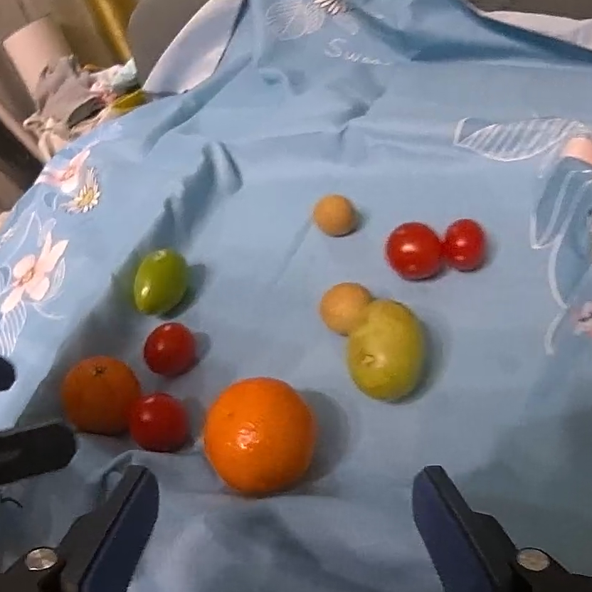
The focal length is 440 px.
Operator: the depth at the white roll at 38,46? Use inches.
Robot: 31.4 in
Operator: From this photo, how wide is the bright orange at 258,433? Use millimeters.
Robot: 43 mm
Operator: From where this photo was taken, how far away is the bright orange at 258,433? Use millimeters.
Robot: 156 mm
